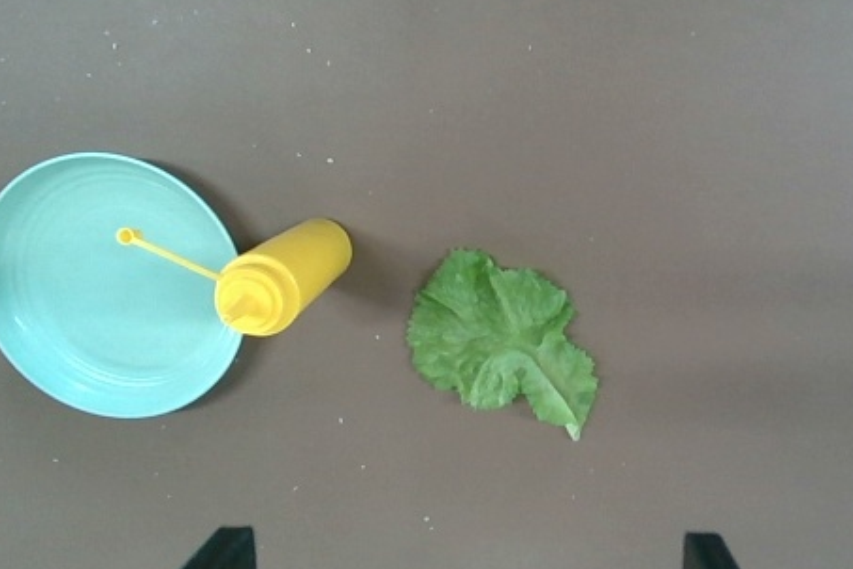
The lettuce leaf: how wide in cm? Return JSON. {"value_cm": 14.9}
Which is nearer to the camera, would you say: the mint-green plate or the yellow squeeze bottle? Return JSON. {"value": "yellow squeeze bottle"}
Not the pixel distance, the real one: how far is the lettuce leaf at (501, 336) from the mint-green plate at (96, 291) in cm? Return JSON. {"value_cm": 30.8}
